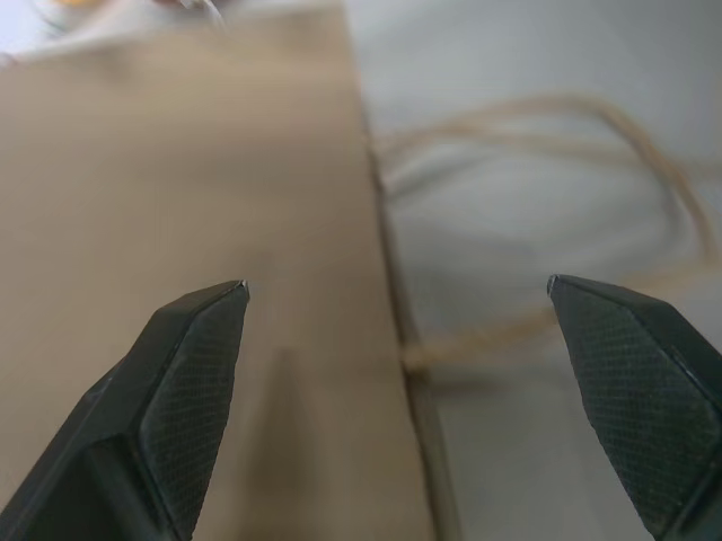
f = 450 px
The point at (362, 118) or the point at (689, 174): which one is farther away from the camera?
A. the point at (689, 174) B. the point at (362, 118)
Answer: B.
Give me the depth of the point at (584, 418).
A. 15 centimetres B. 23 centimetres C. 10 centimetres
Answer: C.
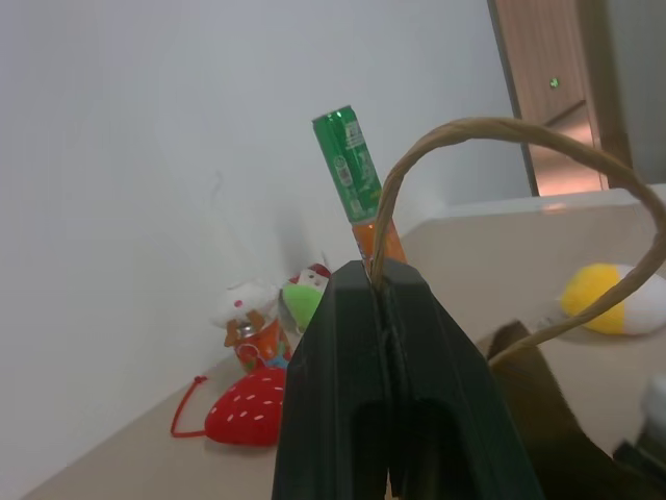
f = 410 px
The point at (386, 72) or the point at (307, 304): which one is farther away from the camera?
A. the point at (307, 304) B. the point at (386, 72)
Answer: B.
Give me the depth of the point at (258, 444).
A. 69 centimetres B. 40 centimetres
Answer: B.
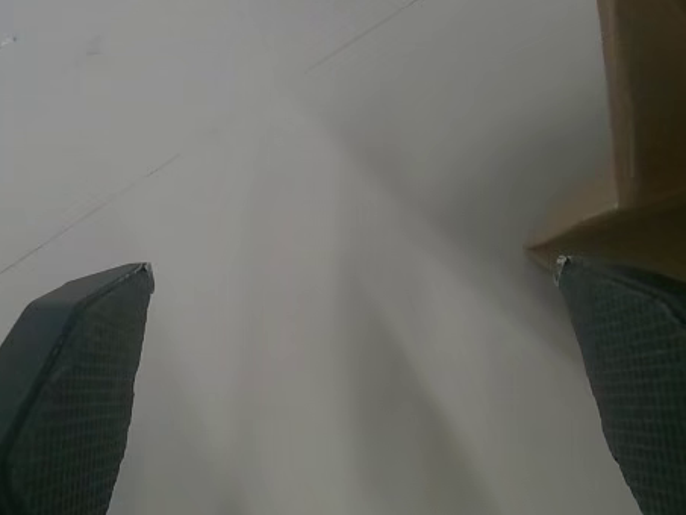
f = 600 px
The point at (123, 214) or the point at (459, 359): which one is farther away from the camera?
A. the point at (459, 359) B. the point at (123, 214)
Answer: B.
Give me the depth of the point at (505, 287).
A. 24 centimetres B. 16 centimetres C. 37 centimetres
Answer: B.
